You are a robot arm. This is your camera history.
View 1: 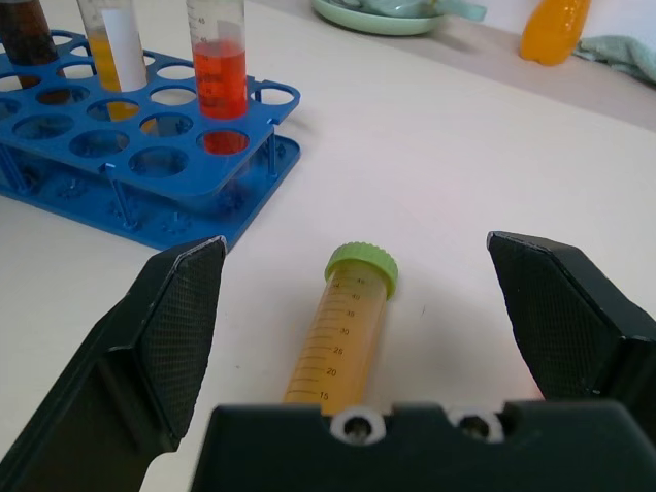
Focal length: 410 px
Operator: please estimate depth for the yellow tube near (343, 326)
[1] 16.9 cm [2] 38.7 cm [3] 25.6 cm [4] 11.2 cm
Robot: 1
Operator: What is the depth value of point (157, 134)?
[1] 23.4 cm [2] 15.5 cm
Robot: 1
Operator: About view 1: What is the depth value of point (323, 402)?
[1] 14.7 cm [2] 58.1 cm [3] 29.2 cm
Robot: 1
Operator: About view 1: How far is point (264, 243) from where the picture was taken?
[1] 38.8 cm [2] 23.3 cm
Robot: 2
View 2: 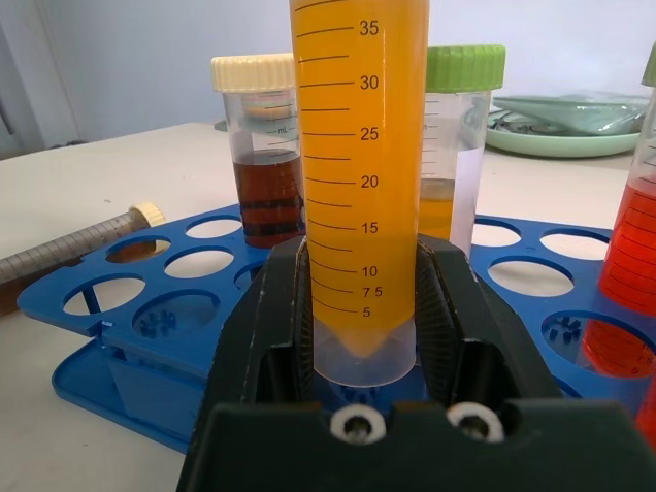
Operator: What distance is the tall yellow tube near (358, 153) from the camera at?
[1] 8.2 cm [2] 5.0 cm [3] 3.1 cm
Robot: 1
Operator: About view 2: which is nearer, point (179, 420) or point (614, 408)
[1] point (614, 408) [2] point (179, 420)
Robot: 1
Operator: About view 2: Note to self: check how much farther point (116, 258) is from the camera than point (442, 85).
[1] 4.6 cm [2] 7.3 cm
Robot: 2
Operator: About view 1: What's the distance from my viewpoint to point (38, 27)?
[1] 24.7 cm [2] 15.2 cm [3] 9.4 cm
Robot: 1
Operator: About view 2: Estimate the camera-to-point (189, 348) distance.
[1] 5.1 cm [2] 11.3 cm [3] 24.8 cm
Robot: 2
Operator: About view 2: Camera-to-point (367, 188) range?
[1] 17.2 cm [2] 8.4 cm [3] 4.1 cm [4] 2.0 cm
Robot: 2
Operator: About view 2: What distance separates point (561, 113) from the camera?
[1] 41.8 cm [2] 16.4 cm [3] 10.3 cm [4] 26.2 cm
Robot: 1
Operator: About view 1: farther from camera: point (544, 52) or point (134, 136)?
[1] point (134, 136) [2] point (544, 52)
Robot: 2
